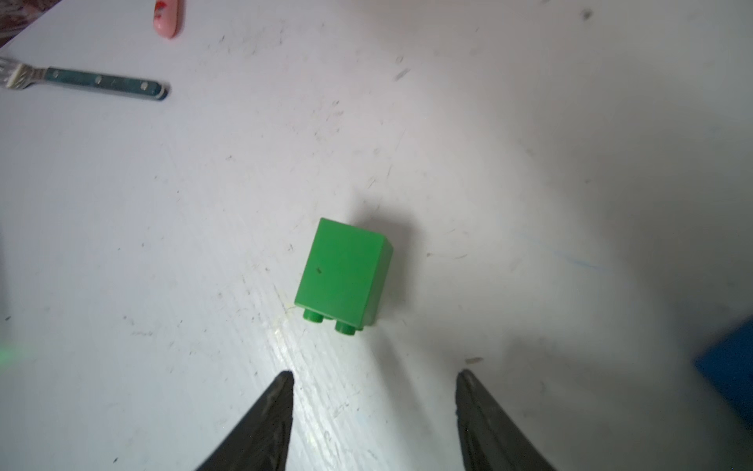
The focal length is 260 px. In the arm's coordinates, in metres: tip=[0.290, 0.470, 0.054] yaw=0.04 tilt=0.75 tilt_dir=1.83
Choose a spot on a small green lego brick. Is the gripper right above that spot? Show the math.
Small green lego brick: at (341, 287)
Where the gripper would land: (391, 363)
Gap right in the image ≈ -0.018 m
Gap up in the image ≈ 0.033 m
Image right, in the arm's axes = (cos(yaw), sin(yaw)) = (cos(0.04), sin(0.04)) = (0.999, 0.040)
Image up, in the arm's axes = (-sin(yaw), cos(yaw)) = (-0.040, 0.999)
Move = gap right · image right + gap up · image up = -0.018 · (0.999, 0.040) + 0.033 · (-0.040, 0.999) = (-0.019, 0.032) m
Target = tip + move = (0.290, 0.470) + (-0.019, 0.032) = (0.271, 0.502) m
Length of the move = √((-0.019)² + 0.032²) = 0.037 m
Lined up (within 0.02 m)? 0.037 ≥ 0.02, so no
